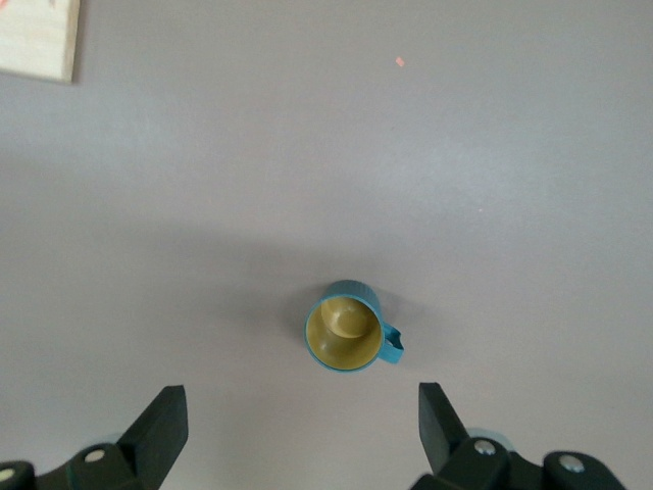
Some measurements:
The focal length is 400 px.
depth from camera for the cup near (352,327)
I need it in m. A rough figure will do. Reply in plain English. -> Along the camera's viewing axis, the cup near (352,327) is 0.48 metres out.
What's nearer the camera in this picture, the surface at (126,244) or the surface at (490,94)? Reply in plain English. -> The nearer to the camera, of the surface at (126,244) and the surface at (490,94), is the surface at (490,94).
Report the depth value at the surface at (445,114). I need it in m. A rough figure will do. Reply in plain English. -> The depth of the surface at (445,114) is 0.45 metres.
Say the depth of the surface at (523,185). I need it in m. A rough figure will do. Reply in plain English. -> From the viewpoint of this photo, the surface at (523,185) is 0.45 metres away.
Using depth, how far is the surface at (211,98) from the cup near (352,327) in m? A rough figure will do. Reply in plain English. -> A straight line from the surface at (211,98) to the cup near (352,327) would be 0.33 metres long.
How far away from the viewer does the surface at (571,279) sit in m? A rough figure will do. Reply in plain English. -> In this image, the depth of the surface at (571,279) is roughly 0.45 metres.
